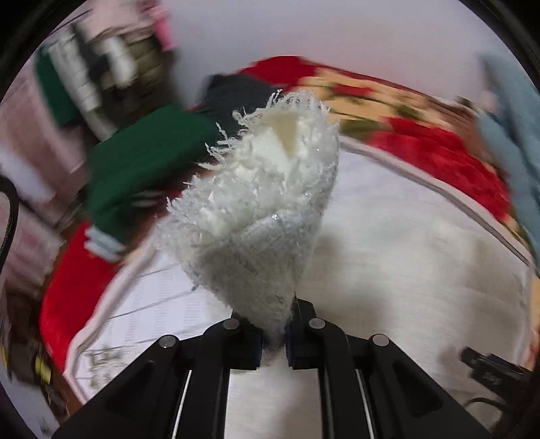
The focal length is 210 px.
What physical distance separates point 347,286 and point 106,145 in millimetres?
626

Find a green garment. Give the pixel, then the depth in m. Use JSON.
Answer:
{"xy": [141, 158], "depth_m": 0.365}

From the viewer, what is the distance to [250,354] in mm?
67

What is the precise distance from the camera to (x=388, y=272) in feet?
0.916

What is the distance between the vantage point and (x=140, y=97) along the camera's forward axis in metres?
1.068

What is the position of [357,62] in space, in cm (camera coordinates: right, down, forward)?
(40.9, -78.1, 68.2)

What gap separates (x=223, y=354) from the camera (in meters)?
0.062

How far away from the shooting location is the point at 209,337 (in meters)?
0.068

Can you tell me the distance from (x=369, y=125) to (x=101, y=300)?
0.792m

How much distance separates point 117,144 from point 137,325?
426 mm

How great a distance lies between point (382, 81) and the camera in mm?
671

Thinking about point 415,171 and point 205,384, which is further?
point 415,171

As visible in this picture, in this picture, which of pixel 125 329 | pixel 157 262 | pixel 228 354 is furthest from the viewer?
pixel 157 262

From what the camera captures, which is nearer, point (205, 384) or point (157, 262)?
point (205, 384)

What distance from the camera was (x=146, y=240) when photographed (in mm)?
364

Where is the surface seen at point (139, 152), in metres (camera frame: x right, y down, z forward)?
(-0.298, -0.169, 0.375)

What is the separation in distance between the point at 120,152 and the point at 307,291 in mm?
500

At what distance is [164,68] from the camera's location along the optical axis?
3.737 feet
